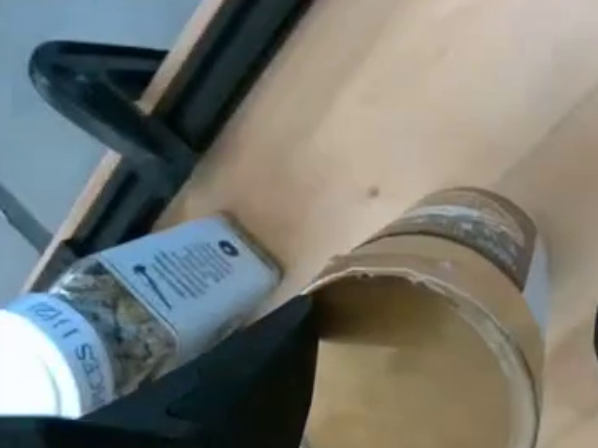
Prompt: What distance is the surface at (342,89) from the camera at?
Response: 213 millimetres

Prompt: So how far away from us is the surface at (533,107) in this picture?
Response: 182 millimetres

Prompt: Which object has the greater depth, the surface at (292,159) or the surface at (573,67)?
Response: the surface at (292,159)

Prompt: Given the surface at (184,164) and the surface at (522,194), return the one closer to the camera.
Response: the surface at (522,194)

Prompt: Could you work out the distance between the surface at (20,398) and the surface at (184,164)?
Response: 100 millimetres

